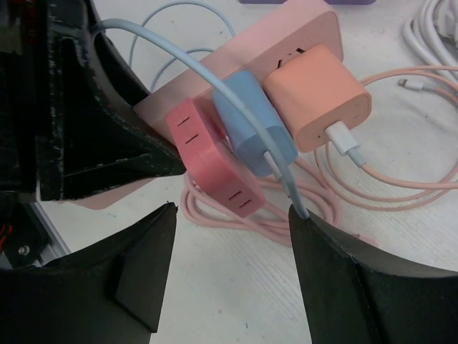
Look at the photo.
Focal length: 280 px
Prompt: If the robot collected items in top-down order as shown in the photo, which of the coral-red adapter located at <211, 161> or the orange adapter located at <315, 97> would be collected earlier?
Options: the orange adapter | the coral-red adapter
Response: the orange adapter

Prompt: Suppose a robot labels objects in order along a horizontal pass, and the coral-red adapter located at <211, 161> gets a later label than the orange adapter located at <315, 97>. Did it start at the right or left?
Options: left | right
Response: right

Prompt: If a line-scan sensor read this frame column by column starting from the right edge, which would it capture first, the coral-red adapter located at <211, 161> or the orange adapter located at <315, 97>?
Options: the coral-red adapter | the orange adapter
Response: the orange adapter

